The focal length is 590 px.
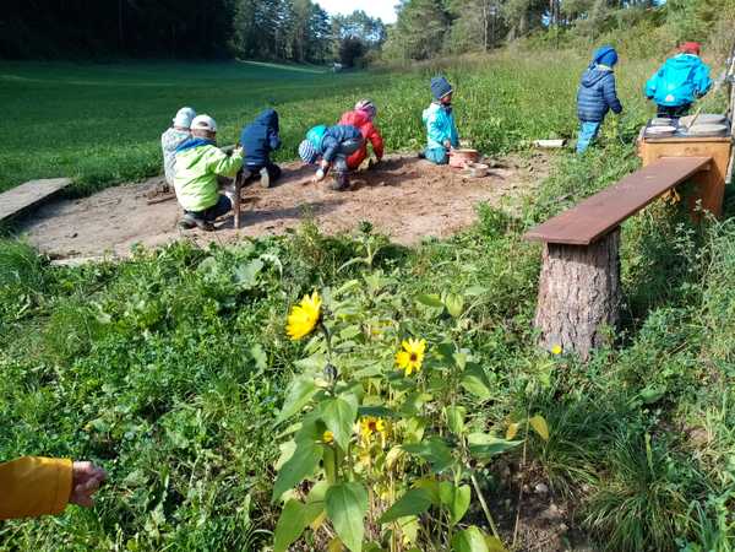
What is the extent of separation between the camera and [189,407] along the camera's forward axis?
3.03 metres

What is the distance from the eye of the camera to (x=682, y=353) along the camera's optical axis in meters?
2.95

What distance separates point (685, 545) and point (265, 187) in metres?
5.83

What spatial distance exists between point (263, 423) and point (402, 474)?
2.77 ft

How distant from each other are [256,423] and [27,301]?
2700 mm

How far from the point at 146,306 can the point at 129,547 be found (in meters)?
1.97

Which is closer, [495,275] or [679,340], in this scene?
[679,340]

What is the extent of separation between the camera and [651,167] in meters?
4.11

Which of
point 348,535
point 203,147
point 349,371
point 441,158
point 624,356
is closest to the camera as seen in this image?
point 348,535

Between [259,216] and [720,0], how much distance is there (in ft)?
61.2

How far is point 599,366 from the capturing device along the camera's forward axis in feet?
9.43

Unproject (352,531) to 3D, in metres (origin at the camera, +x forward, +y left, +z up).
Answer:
(1.36, 0.04, -0.59)

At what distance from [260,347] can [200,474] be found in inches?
34.9

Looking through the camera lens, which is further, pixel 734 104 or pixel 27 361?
pixel 734 104

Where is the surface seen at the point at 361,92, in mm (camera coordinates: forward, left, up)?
(15898, 147, 4899)

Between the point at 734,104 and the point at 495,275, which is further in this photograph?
the point at 734,104

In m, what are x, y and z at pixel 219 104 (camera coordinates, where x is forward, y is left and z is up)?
(17.98, 4.47, 5.17)

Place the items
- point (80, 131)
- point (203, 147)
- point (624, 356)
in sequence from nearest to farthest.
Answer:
point (624, 356), point (203, 147), point (80, 131)

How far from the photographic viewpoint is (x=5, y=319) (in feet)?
13.9

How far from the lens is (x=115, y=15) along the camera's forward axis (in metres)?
46.4

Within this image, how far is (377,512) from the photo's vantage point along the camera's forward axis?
2.16 metres

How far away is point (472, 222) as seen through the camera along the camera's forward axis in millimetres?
5379

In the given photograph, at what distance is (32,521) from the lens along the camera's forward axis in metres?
2.45
